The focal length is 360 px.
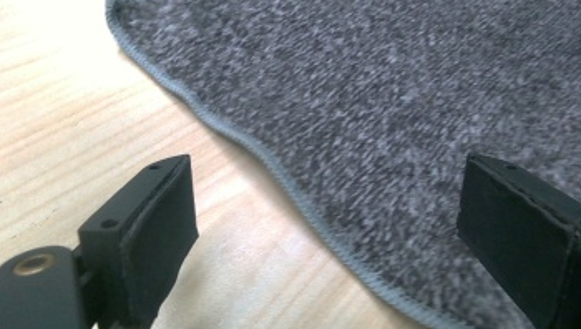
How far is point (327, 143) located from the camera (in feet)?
0.48

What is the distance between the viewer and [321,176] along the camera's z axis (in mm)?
140

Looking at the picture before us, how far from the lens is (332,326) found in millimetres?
114

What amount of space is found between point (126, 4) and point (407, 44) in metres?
0.14

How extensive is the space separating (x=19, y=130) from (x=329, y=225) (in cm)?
12.0

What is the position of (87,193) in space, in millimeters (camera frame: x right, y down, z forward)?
(-70, 10, 124)

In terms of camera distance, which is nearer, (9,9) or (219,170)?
(219,170)

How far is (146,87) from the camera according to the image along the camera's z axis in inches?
5.94

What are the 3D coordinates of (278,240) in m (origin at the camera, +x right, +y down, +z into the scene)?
(-0.004, 0.026, 0.126)

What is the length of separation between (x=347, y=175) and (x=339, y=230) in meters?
0.02

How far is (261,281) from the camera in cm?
11.8

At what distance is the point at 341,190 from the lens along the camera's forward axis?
5.41 inches

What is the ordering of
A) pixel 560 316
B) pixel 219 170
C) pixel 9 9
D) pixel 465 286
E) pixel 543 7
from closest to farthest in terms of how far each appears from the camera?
pixel 560 316 → pixel 465 286 → pixel 219 170 → pixel 9 9 → pixel 543 7

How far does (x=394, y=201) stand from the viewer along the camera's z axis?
136 millimetres

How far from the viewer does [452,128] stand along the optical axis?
157mm

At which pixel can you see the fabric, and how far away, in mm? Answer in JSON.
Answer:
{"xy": [402, 85], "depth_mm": 169}

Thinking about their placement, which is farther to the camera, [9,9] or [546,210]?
[9,9]

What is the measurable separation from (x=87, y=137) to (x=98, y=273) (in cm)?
8.8
